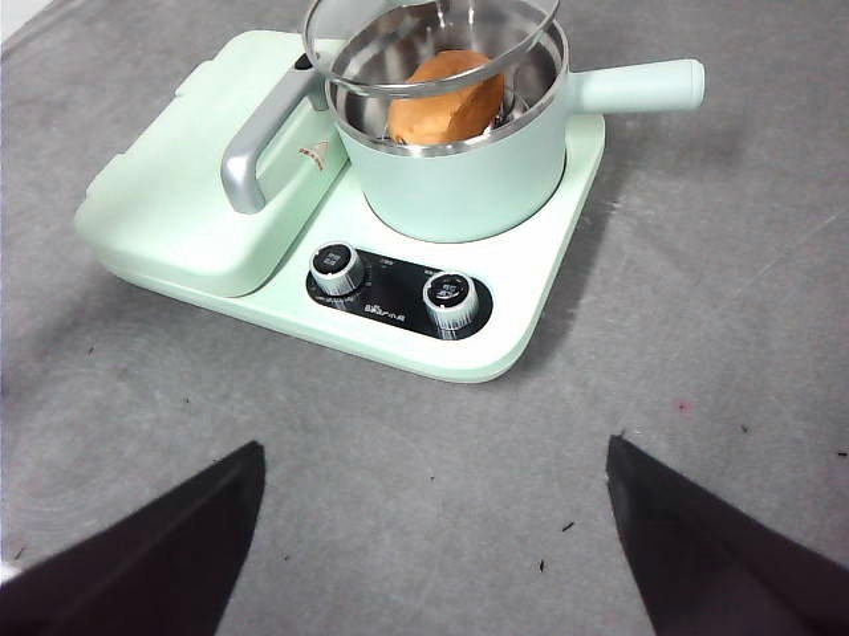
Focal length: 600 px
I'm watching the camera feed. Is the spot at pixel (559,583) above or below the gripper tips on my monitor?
The spot at pixel (559,583) appears below the gripper tips in the shot.
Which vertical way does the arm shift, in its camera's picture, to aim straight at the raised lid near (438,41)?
To line up on the raised lid near (438,41), the camera view shows the gripper should go up.
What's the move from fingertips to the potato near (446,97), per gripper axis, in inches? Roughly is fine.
To touch the potato near (446,97), the robot must shift its gripper 0 inches right, 3 inches up and 11 inches forward.
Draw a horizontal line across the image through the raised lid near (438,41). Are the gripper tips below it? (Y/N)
Y.
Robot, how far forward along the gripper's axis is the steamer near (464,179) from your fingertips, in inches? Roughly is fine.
Measured along the approach axis, the fingertips are short of the steamer near (464,179) by 10 inches.
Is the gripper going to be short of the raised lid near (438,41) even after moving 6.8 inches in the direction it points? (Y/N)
Y
